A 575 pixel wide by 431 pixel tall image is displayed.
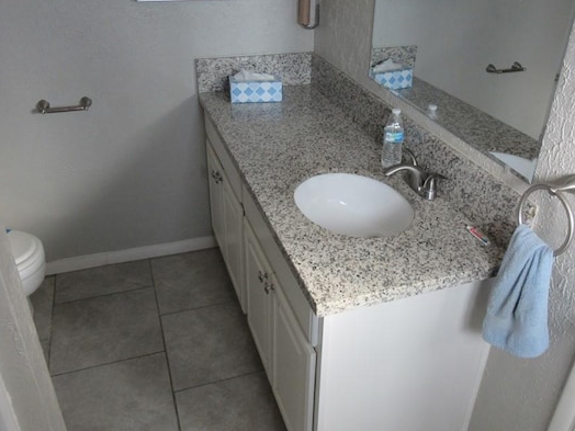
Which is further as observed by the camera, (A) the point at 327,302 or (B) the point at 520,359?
(B) the point at 520,359

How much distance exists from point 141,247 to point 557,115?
2055 mm

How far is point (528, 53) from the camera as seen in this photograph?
4.15 ft

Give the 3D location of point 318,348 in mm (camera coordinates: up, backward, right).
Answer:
(-309, -1261, 73)

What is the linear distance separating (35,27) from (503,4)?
1.64 metres

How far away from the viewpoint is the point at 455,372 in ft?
4.81

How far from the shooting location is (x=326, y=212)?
1.67 metres

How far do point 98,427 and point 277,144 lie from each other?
3.74ft

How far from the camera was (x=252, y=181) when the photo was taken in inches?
63.8

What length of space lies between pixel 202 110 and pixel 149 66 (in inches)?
11.2

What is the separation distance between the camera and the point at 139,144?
7.83 feet

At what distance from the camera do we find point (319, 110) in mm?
2184

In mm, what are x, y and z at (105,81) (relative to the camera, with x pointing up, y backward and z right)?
(542, -2203, -733)

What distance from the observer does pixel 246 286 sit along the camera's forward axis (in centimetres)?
202

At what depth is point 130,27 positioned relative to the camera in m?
2.12

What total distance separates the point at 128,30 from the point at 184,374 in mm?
1348

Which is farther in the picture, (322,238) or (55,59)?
(55,59)

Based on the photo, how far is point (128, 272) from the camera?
2.60 metres

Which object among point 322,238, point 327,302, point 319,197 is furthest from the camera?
point 319,197

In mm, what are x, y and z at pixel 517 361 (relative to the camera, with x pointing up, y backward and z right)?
(-373, -1362, 588)

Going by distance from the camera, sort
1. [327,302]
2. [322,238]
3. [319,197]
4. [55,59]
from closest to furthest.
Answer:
1. [327,302]
2. [322,238]
3. [319,197]
4. [55,59]

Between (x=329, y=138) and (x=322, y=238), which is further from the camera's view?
(x=329, y=138)

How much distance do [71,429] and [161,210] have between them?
3.45ft
